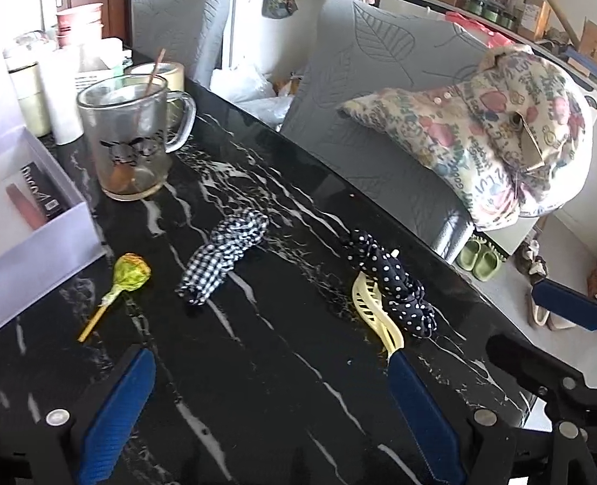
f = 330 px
Measure the straight-line distance from the black marble table at (270, 378) to the polka-dot scrunchie at (394, 284). Answer in centimeters. No need to be exact.

11

What's the distance to the green-wrapped lollipop at (119, 286) from the camera position? Answer in centimeters. No need to be exact.

22

How far apart are the checked scrunchie at (224, 251) and the green-wrapped lollipop at (119, 286) in real space, point to point? Answer in centimeters. No need to be exact.

8

Figure out whether the black marble table at (270, 378) or the checked scrunchie at (224, 251) is nearer the camera.

black marble table

What distance is the spot at pixel (43, 46) from the camera at? Answer in centimeters. No need to be exact.

29

I need the actual distance from the spot at pixel (43, 46) to the patterned bag at (502, 136), not the on-screen one. Answer in centimeters. No need to be exact.

61

Depth of the polka-dot scrunchie at (394, 284) from the viewer? Answer in centimeters. No need to be exact.

23

